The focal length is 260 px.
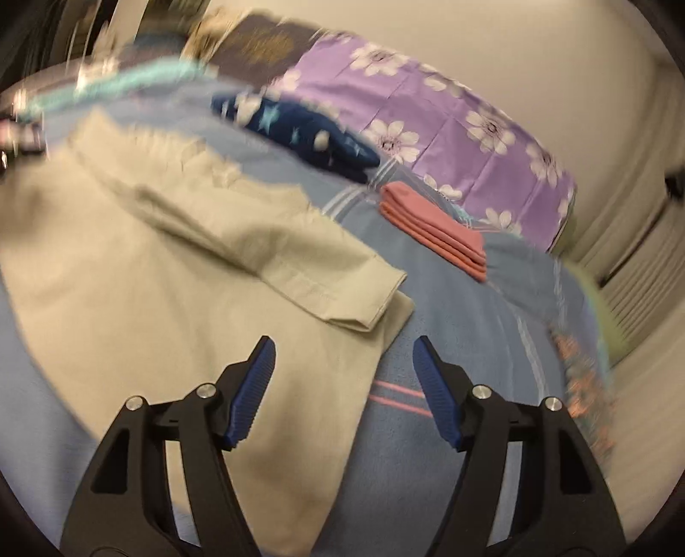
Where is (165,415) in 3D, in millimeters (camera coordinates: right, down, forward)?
(-57, 47, 61)

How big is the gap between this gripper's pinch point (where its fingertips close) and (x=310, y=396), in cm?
5.5

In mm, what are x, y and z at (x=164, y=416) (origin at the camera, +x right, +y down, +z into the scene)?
(-57, 47, 61)

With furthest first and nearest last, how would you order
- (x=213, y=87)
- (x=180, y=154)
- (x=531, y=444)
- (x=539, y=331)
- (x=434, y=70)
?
(x=434, y=70) > (x=213, y=87) > (x=539, y=331) > (x=180, y=154) > (x=531, y=444)

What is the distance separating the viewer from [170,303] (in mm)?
151

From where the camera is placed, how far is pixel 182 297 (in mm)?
158

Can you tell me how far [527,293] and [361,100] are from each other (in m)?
0.940

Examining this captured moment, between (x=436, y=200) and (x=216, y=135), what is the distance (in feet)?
2.032

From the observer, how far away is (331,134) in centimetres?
39.6

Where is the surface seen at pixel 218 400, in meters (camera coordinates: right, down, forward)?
(-0.039, 0.041, 0.069)

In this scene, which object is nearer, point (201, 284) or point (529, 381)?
point (201, 284)

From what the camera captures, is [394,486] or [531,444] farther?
[394,486]

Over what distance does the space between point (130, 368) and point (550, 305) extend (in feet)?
2.576

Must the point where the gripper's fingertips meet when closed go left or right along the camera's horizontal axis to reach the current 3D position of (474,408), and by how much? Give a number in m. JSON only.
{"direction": "right", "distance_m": 0.041}

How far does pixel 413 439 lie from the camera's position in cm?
15.9

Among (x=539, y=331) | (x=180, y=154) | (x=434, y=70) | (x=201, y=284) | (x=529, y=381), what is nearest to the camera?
(x=201, y=284)

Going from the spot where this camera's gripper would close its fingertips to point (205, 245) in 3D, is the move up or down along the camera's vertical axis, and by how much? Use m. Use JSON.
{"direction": "up", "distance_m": 0.057}

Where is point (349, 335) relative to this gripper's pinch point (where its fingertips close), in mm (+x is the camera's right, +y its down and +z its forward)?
(4, 12, 68)

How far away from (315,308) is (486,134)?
114.0cm

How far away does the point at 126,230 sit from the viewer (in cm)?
16.4

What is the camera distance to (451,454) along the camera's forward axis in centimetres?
15.8

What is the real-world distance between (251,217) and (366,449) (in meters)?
0.195

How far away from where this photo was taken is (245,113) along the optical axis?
1.478 ft

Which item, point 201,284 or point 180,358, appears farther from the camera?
point 201,284

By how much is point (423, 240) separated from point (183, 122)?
1.567ft

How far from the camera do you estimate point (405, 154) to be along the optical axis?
3.133 feet

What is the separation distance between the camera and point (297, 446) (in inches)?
5.03
